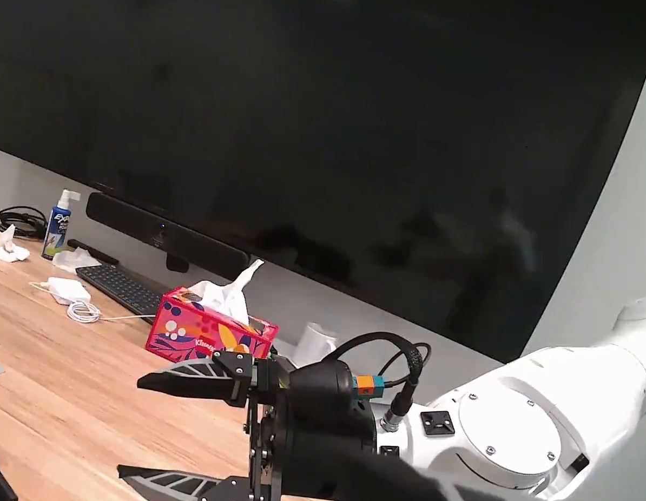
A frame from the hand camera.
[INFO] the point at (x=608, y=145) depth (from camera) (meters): 1.1
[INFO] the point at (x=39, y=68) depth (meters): 1.3
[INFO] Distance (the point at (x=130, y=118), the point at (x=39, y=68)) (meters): 0.3
